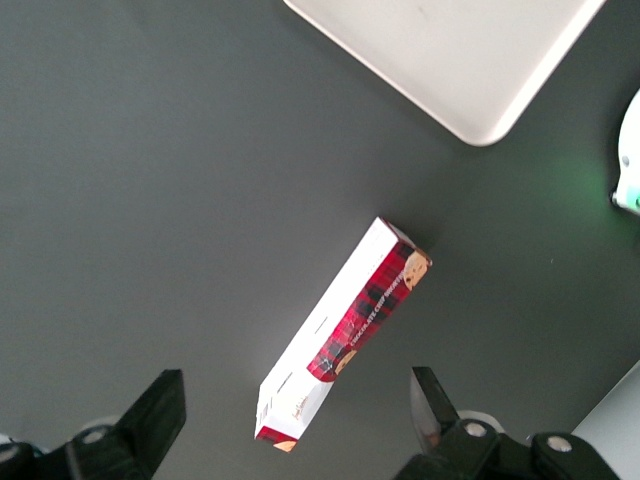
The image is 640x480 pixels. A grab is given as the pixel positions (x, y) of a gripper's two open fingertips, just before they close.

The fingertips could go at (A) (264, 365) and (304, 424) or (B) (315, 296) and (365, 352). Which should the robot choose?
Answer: B

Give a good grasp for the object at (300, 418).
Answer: [[302, 316], [358, 359]]

